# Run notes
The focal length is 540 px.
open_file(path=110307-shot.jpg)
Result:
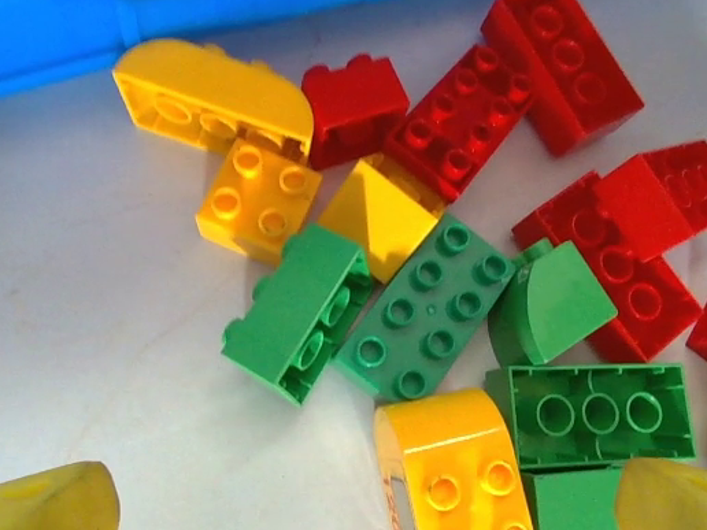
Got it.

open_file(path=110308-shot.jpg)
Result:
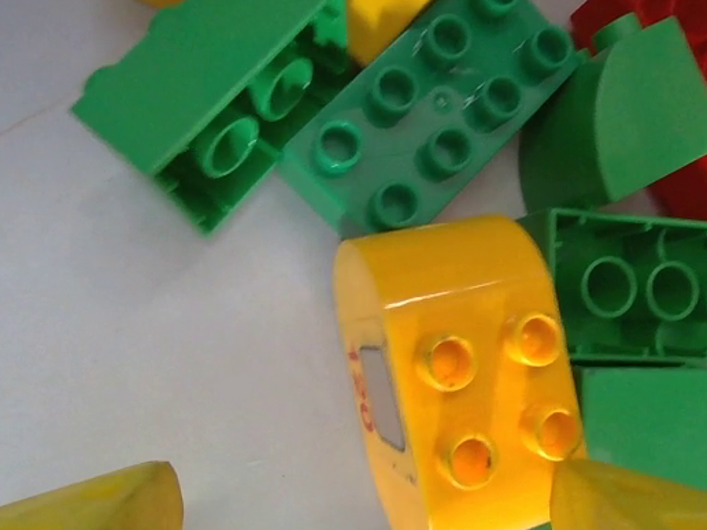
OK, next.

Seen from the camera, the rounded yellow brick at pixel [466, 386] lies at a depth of 8.8 centimeters.
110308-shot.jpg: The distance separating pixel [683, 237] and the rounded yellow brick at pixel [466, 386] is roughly 7.1 centimeters.
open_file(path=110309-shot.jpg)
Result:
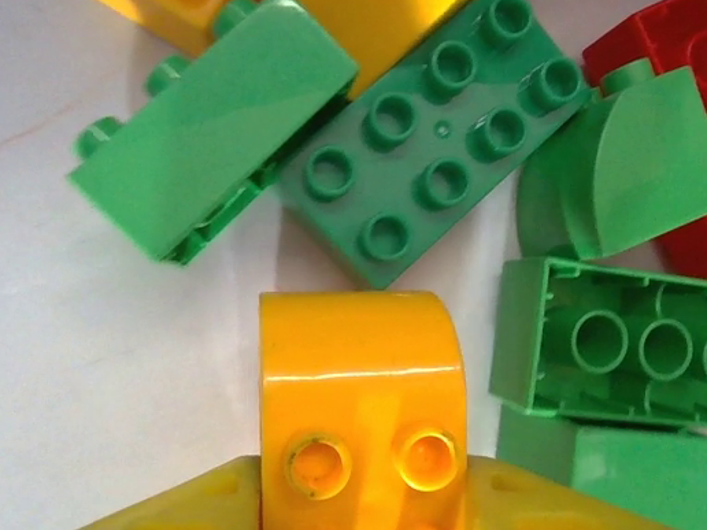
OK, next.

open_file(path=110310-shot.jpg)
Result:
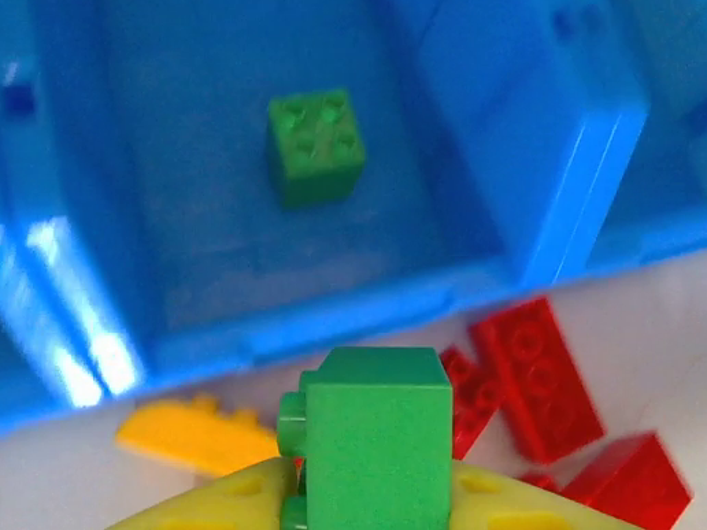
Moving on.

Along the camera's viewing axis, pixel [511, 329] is 22.5 centimeters out.
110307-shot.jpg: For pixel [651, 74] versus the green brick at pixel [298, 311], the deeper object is pixel [651, 74].
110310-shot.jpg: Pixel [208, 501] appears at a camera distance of 7.4 centimeters.
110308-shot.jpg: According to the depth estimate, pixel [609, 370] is 10.3 centimeters from the camera.
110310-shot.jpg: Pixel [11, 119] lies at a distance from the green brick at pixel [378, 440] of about 10.7 centimeters.
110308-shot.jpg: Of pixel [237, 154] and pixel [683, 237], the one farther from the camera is pixel [683, 237].
